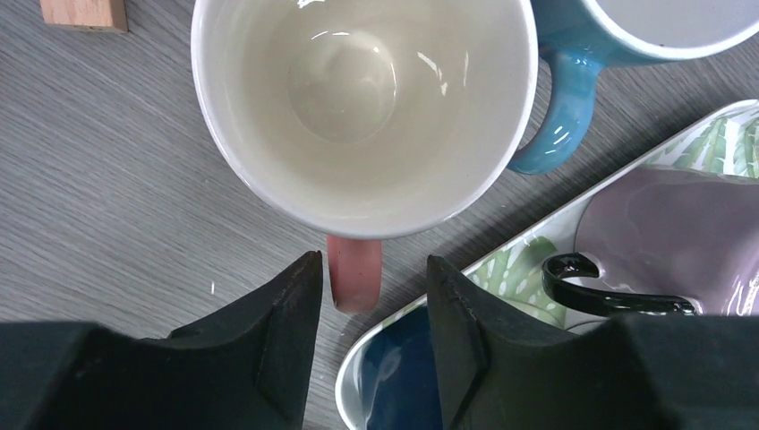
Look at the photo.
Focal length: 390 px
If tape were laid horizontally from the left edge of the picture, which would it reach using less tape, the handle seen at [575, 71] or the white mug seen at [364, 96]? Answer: the white mug
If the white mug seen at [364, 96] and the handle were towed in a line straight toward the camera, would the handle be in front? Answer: yes
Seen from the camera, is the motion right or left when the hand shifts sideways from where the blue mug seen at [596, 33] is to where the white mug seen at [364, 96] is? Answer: left
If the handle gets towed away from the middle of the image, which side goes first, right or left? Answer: right
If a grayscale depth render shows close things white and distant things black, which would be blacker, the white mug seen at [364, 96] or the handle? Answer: the white mug
